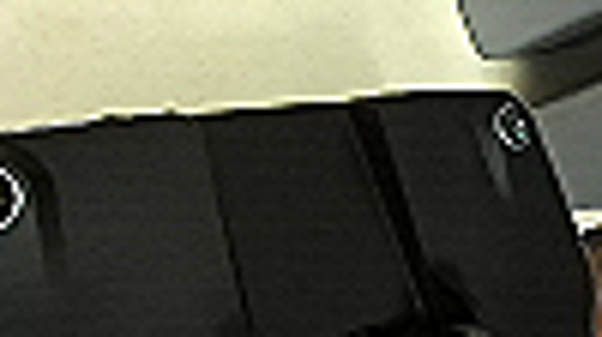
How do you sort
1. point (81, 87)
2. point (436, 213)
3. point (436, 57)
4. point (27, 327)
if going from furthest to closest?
point (436, 57) → point (81, 87) → point (436, 213) → point (27, 327)

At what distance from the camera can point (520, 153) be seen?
2.121 feet

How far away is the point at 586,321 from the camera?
2.005 feet

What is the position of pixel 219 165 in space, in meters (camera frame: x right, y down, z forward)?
(-0.079, -0.003, 0.544)

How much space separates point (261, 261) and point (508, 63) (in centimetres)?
73.6

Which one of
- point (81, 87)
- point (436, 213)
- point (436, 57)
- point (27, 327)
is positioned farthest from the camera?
point (436, 57)

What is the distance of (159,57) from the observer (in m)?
0.81

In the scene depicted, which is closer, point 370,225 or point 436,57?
point 370,225

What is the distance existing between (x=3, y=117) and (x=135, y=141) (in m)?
0.34

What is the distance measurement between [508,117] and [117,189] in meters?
0.45

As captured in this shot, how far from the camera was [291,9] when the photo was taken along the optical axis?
90.7 centimetres

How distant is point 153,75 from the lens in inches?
31.61

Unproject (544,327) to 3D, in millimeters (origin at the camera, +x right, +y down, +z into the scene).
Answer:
(265, 173, 581)

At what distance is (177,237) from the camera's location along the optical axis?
18.62 inches

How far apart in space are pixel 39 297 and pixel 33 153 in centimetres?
11.4

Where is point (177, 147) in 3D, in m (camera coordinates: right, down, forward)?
(-0.109, -0.019, 0.495)

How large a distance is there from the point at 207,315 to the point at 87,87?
442mm

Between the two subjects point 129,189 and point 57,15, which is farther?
point 57,15

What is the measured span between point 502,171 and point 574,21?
1.205ft

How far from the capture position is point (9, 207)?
43.0cm

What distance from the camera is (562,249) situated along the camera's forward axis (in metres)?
0.63

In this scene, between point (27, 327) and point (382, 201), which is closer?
point (27, 327)

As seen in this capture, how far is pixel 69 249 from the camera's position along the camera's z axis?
1.458ft
